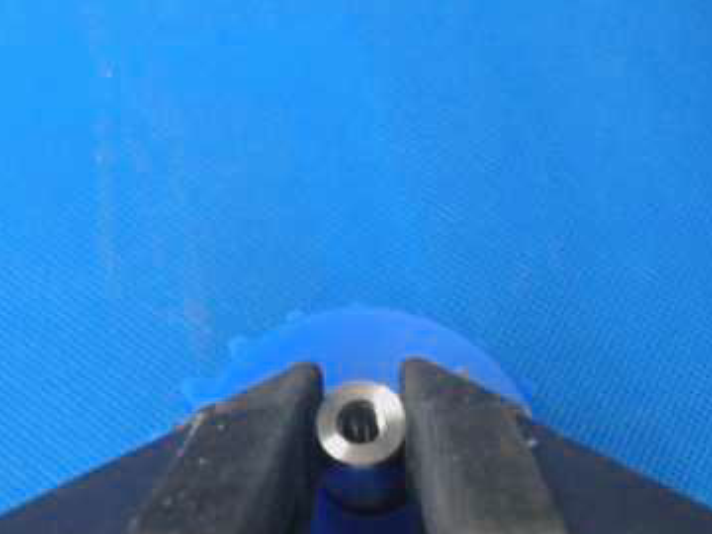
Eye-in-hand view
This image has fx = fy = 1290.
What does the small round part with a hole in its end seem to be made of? It seems to be made of shiny metal.
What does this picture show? Two dark gripper fingers are on either side of a small silver ring-shaped part, with a blue toothed disc below it on a textured blue surface.
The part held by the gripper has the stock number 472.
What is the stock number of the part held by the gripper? Stock number 472
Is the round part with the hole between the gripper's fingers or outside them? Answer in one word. Between
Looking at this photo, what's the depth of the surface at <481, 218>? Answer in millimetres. around 238 mm
